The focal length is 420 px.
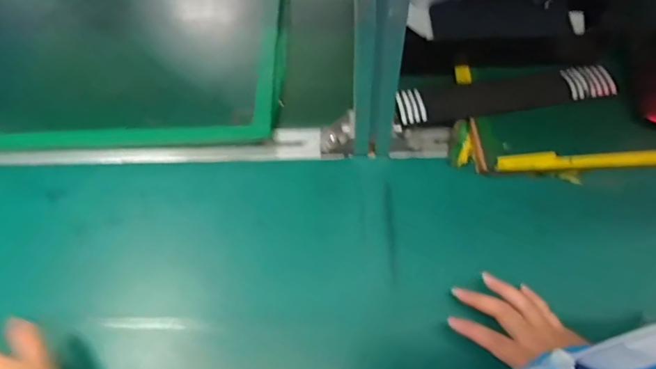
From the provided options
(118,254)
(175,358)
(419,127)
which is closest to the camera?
(175,358)

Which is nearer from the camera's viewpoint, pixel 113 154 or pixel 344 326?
pixel 344 326

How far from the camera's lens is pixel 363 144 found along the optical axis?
0.458 m

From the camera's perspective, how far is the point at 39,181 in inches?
18.81

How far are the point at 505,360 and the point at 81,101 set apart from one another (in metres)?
0.801

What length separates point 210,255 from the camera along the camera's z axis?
1.540 ft

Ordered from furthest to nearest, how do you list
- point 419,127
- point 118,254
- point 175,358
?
1. point 419,127
2. point 118,254
3. point 175,358

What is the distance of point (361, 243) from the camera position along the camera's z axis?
469 millimetres

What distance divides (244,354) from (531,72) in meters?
0.461

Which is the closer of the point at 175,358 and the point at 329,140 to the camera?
the point at 175,358

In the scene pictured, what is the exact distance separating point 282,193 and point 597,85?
1.281 feet

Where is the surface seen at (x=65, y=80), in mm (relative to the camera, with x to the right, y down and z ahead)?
(-468, -186, 754)

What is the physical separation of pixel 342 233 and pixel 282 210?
7.4 cm

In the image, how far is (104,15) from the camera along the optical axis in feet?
2.306

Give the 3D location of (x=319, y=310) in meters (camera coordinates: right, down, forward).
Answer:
(-0.009, 0.135, 0.451)

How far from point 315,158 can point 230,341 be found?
0.217m

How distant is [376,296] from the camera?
446 mm

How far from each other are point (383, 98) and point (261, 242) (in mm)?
210

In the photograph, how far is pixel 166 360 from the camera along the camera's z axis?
1.350 ft

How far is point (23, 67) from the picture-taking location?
0.719 m

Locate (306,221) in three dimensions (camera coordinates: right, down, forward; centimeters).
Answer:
(-2.4, 4.2, 48.2)

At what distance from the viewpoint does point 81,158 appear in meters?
0.492
